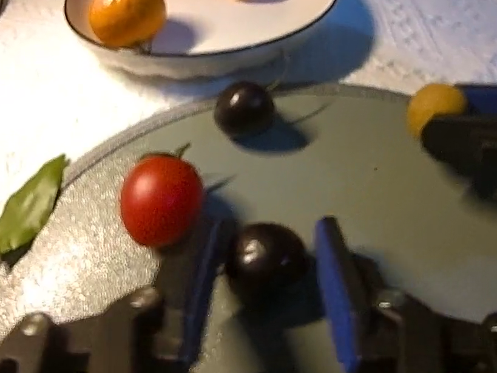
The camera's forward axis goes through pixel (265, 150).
Where is the green leaf located with respect to the camera? Answer as x, y, z in mm, with axes x right, y down, z forward. Answer: (-104, 32, 137)
With the camera at the origin and axes x right, y down, z forward, what are the coordinates of the dark cherry in mm? Answer: (-8, -11, 152)
